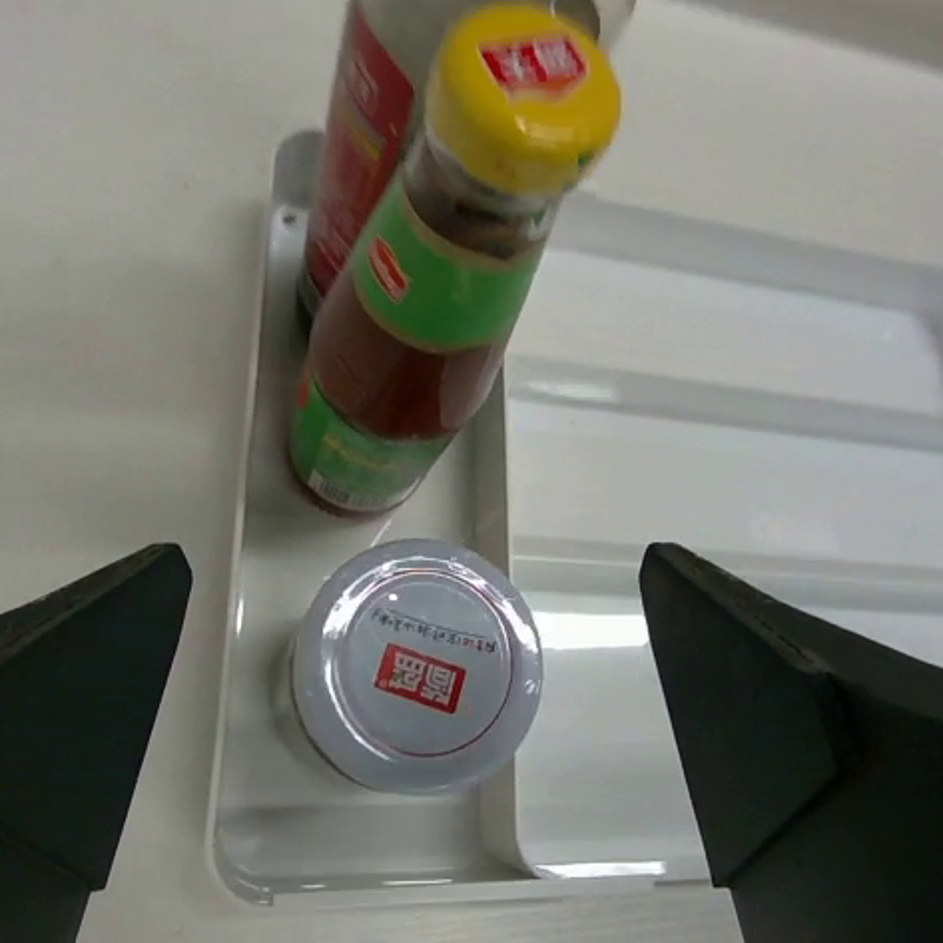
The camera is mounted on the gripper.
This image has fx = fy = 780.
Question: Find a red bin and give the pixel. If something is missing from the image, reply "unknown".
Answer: unknown

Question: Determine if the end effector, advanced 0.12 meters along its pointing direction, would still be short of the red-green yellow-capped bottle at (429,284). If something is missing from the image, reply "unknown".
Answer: no

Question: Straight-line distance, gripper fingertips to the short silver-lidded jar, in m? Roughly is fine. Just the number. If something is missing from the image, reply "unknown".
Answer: 0.05

